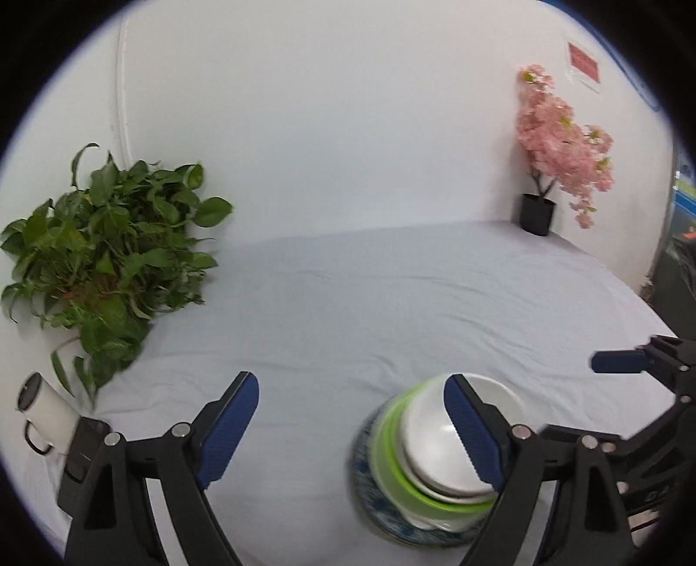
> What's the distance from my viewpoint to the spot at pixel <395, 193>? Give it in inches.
25.8 inches
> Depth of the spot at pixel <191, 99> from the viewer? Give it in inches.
17.0 inches
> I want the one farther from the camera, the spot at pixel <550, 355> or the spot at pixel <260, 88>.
The spot at pixel <260, 88>
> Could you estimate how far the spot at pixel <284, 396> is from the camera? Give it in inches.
12.1 inches
